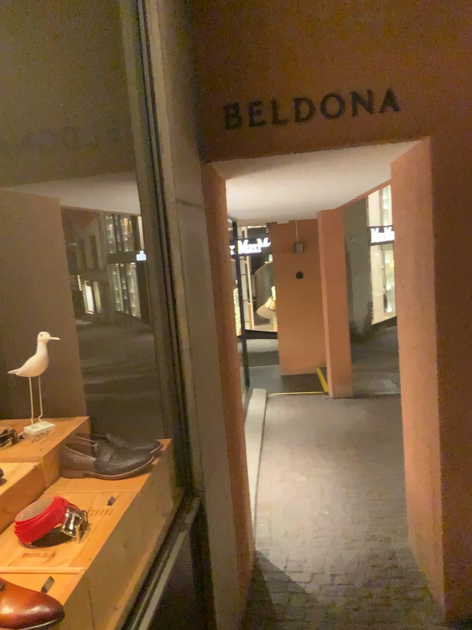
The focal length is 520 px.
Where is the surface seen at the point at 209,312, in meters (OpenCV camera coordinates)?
(-0.10, 0.02, 2.10)

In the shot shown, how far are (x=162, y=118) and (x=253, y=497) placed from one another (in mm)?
2944

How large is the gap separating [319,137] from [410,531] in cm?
199

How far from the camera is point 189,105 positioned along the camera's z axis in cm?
209

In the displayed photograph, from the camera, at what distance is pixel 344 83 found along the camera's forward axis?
210 cm

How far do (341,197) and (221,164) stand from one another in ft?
8.28

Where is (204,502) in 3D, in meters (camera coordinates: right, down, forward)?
(-0.11, 0.69, 1.88)

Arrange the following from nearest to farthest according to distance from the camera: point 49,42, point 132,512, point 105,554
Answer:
point 105,554 < point 132,512 < point 49,42

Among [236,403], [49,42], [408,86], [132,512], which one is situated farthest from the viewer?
[236,403]

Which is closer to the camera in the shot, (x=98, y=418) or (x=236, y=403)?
(x=98, y=418)

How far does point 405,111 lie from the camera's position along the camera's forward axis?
2092mm

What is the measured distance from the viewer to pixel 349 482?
159 inches

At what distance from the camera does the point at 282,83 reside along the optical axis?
6.93 ft

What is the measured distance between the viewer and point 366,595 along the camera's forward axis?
8.44 feet

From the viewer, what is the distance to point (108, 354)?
1783mm

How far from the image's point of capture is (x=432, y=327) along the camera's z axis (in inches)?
91.4

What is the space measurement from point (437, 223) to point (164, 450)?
55.4 inches

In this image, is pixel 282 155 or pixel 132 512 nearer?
pixel 132 512

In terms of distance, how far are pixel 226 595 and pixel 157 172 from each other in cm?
175

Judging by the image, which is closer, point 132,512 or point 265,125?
point 132,512

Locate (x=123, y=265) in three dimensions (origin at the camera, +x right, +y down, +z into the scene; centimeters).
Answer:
(-37, -14, 174)

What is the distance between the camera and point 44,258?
1.76 meters

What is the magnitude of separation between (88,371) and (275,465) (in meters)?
3.05
